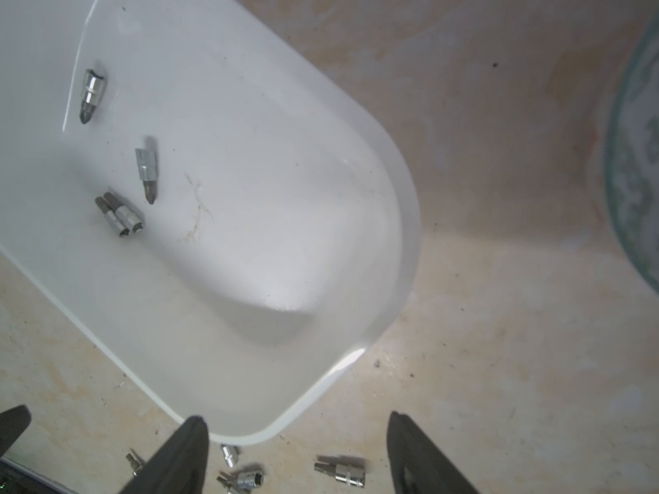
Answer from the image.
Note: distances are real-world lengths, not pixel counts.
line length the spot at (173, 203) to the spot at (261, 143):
8cm.
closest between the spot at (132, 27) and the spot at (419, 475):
The spot at (419, 475).
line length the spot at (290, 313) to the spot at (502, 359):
12cm.
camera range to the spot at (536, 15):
13cm.
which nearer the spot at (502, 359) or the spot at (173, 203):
The spot at (502, 359).
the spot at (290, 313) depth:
18cm.
